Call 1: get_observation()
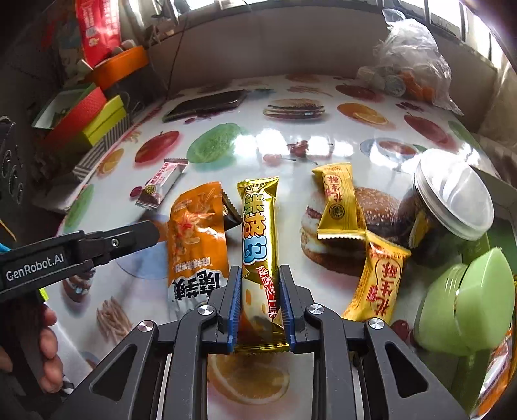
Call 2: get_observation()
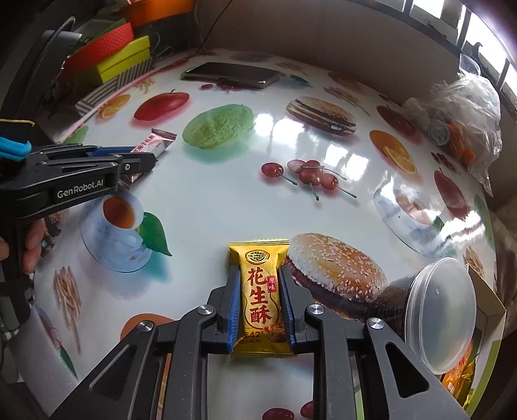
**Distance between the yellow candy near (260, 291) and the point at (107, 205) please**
roughly 161 millimeters

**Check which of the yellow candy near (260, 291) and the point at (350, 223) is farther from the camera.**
The point at (350, 223) sits farther back.

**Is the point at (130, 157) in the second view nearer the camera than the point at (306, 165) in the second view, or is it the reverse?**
That's the point at (130, 157) in the second view.

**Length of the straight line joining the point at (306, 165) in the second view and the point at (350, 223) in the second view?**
approx 67 millimeters

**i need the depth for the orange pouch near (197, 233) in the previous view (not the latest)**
Close to 139 millimeters.

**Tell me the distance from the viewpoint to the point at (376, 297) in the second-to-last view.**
It's about 91 millimeters away.

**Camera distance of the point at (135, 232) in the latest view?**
Roughly 140 millimeters.

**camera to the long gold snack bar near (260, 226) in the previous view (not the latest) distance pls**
Somewhere near 125 millimeters.

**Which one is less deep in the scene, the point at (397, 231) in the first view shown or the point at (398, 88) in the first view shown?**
I'd say the point at (397, 231) in the first view shown.

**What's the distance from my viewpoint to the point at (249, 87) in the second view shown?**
Approximately 252 millimeters.

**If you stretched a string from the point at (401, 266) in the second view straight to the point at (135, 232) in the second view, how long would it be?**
Just about 222 millimeters.

